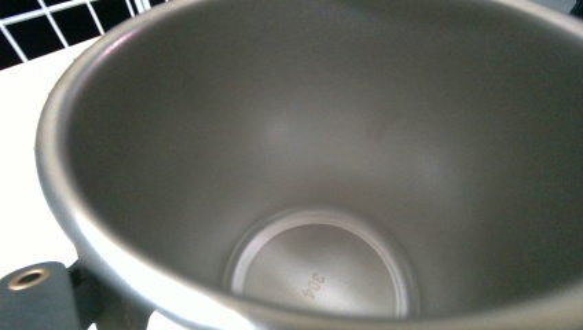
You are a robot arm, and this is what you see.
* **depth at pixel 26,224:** 16.8 centimeters.
